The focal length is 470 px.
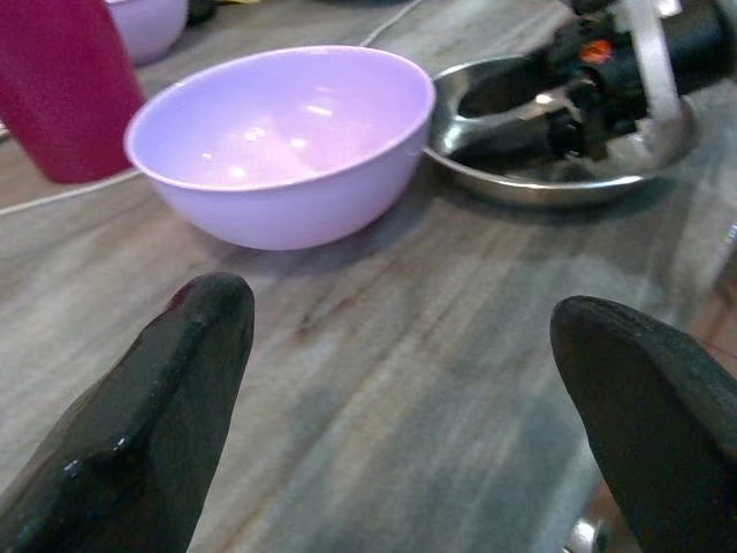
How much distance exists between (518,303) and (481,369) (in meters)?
0.038

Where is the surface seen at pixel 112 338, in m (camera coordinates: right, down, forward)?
(-0.119, 0.028, 0.214)

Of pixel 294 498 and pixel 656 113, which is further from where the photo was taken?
pixel 656 113

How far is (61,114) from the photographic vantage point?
28.6cm

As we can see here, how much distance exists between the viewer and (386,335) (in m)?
0.198

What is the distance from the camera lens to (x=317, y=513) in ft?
0.494

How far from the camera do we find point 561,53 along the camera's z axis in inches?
8.93

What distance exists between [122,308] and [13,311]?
2.32 inches

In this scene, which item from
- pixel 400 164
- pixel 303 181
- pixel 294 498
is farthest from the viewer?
pixel 400 164

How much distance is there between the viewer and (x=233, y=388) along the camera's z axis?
0.295ft

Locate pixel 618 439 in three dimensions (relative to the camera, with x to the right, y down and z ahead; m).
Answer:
(0.041, 0.027, 0.078)

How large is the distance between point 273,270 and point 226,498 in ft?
0.358

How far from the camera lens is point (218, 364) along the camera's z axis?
3.08 inches

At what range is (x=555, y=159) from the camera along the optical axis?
25.4cm

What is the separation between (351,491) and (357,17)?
1.578 ft

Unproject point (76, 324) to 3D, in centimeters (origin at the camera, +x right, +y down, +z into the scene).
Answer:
(-14.1, 2.2, 22.2)

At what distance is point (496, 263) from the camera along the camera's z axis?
8.67 inches

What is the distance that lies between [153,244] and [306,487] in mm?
168

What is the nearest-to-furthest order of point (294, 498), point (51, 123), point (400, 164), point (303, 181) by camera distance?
point (294, 498), point (303, 181), point (400, 164), point (51, 123)

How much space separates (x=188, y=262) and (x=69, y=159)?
137mm

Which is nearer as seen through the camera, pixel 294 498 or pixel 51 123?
pixel 294 498

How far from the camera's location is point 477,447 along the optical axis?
6.31 inches
